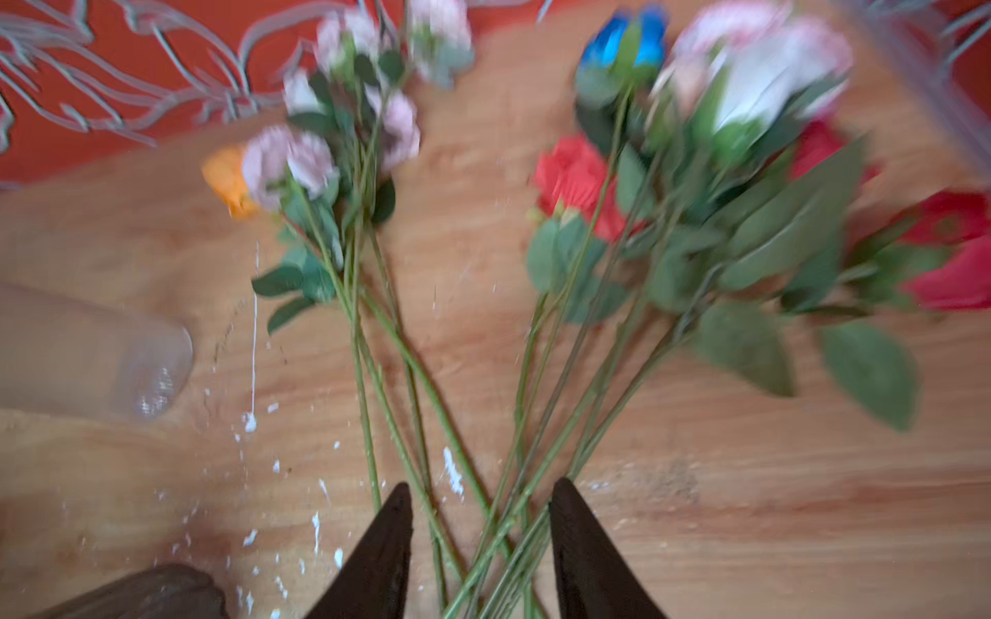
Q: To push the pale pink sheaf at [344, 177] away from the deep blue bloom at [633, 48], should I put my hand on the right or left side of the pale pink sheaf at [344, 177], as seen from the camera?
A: right
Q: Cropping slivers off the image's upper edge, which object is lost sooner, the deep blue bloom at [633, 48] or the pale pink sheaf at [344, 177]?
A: the deep blue bloom
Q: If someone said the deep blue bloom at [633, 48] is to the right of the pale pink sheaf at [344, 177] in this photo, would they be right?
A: yes
